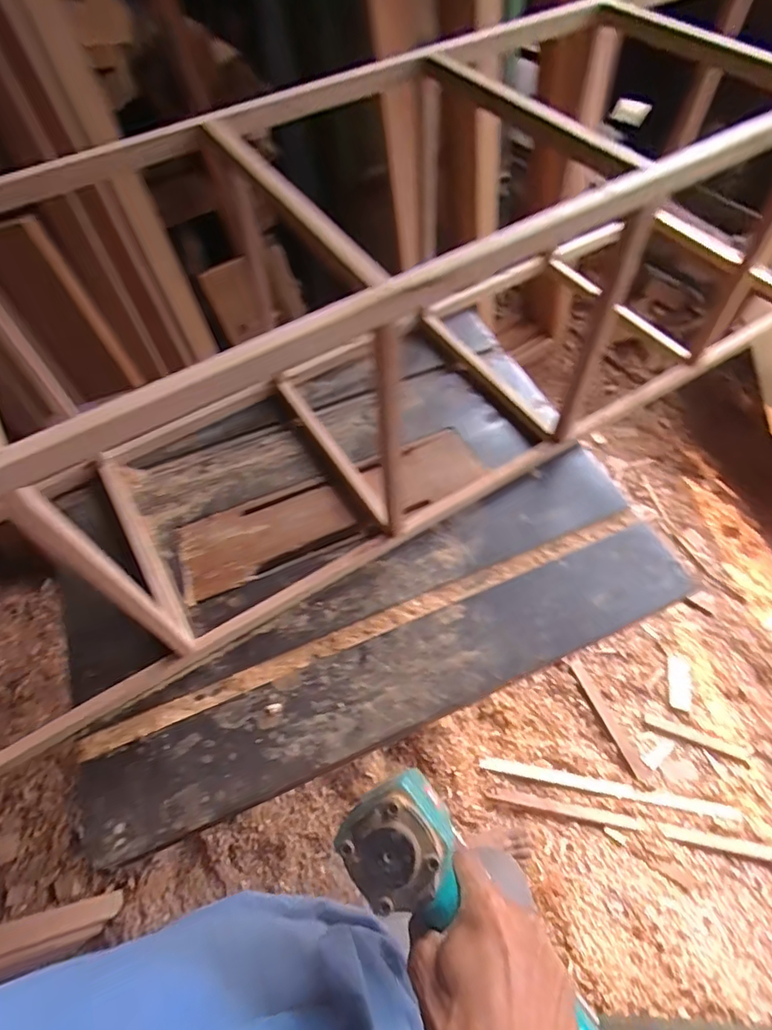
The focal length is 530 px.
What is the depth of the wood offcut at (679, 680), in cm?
130.6
